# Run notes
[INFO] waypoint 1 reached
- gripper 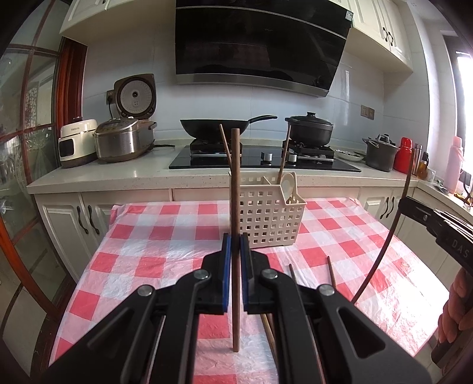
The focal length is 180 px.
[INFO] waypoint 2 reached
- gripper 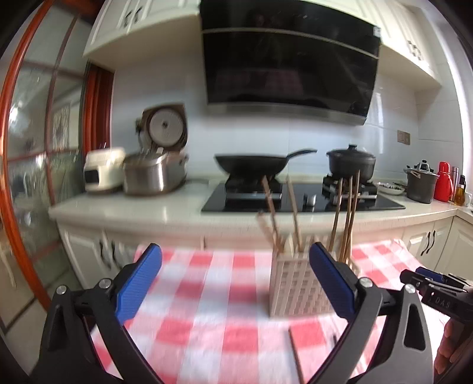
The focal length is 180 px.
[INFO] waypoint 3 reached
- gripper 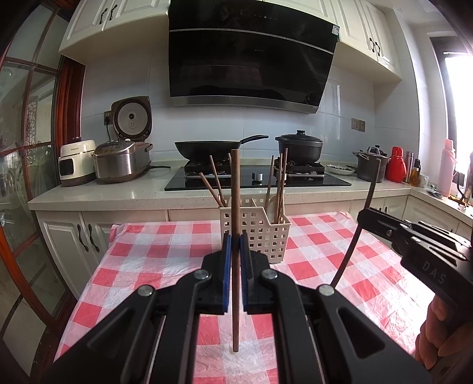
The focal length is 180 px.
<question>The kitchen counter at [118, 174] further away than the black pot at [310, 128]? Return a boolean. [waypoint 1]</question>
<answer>False</answer>
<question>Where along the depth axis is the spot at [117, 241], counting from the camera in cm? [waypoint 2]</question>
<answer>53.8 cm.</answer>
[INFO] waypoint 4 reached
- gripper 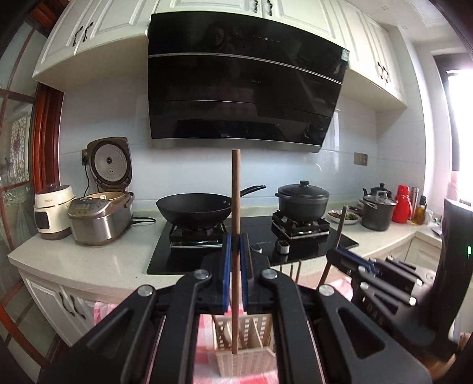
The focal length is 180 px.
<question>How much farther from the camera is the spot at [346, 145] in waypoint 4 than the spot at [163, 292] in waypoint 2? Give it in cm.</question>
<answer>80.0 cm.</answer>
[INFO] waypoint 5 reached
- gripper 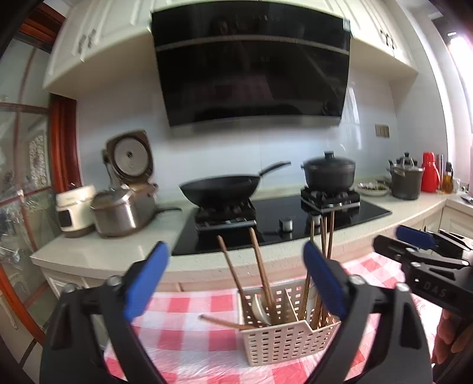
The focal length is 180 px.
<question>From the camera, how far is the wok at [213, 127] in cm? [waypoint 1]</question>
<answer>68.1 cm.</answer>
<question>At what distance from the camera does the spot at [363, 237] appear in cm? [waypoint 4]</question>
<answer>70.0 cm.</answer>
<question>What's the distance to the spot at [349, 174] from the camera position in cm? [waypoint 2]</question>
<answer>65.8 cm.</answer>
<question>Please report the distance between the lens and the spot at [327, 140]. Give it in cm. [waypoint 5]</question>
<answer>98.5 cm.</answer>
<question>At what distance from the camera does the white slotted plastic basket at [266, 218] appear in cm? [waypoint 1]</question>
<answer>35.4 cm.</answer>
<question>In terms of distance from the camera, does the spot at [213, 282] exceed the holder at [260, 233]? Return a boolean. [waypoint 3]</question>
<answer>False</answer>
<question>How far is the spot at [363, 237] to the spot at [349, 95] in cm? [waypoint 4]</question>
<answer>99.2 cm.</answer>
